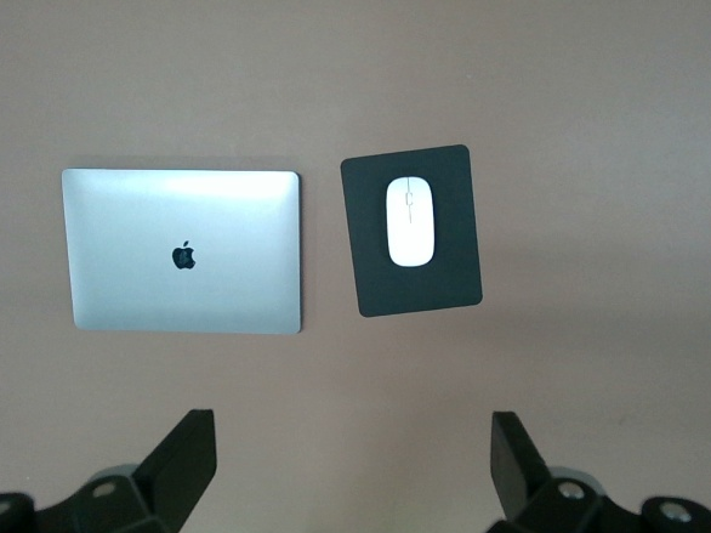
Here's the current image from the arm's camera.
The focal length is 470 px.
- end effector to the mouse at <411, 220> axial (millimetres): 429
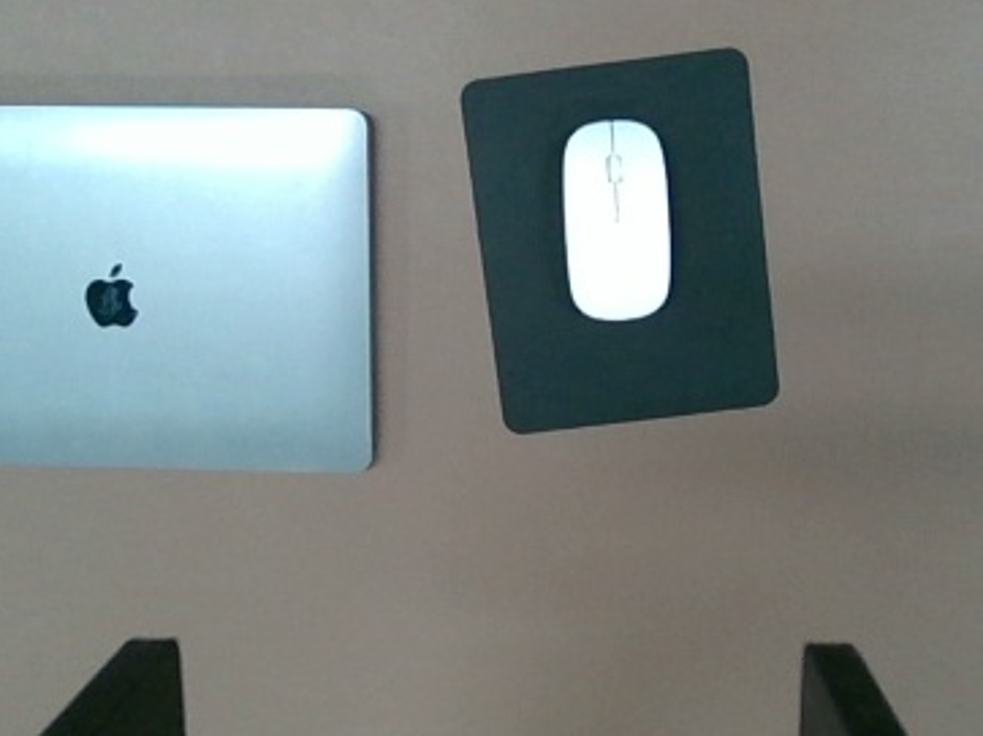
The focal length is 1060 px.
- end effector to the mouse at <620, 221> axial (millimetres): 431
